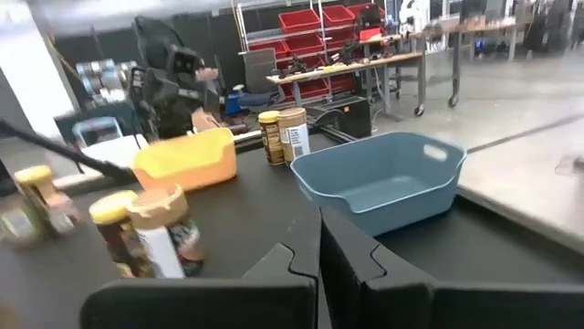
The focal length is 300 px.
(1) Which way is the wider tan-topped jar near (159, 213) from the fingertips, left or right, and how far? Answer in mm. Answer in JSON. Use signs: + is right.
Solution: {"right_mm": -143}
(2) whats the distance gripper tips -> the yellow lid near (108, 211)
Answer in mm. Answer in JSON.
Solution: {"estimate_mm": 291}
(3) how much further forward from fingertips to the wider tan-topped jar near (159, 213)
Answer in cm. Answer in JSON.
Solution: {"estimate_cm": 15.9}
